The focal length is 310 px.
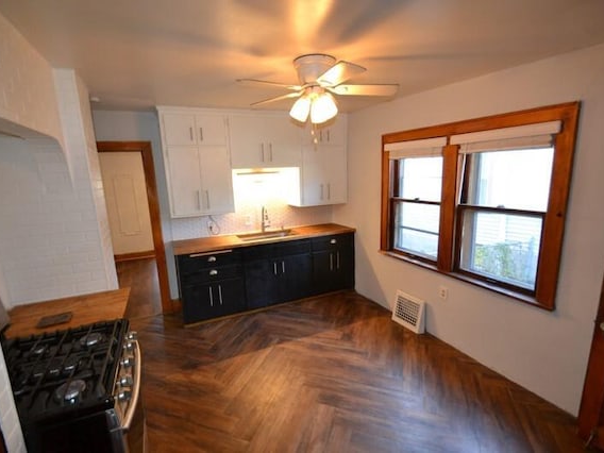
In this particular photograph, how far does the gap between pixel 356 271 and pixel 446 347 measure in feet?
5.11

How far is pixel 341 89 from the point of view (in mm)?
1973

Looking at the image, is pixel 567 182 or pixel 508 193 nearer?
pixel 567 182

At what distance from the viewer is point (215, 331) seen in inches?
134

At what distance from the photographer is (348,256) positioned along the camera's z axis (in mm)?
4252

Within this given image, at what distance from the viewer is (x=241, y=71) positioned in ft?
7.13

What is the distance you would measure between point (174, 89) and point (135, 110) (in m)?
1.05

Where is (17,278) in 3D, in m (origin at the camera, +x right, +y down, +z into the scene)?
(-1.96, 0.36, 2.10)

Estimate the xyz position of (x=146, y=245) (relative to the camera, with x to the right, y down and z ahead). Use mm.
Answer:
(-3407, 410, 6658)

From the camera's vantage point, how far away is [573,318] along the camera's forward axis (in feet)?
6.76

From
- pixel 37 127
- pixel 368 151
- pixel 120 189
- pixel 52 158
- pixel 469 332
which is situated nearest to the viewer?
pixel 37 127

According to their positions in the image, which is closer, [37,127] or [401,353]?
[37,127]

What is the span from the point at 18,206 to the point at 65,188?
28cm

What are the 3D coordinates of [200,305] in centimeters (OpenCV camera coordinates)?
(-117, 91, 350)

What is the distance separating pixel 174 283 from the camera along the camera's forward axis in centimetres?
392

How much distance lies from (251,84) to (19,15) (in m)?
1.40

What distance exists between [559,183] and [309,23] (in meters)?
1.89

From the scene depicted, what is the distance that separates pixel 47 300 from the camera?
7.21 ft

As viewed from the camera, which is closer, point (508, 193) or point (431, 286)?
point (508, 193)

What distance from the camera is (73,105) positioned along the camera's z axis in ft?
7.07

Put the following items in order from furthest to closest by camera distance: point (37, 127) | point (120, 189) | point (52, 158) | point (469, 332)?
point (120, 189) → point (469, 332) → point (52, 158) → point (37, 127)

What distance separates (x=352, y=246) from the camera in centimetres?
424

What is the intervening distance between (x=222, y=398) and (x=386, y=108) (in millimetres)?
3250
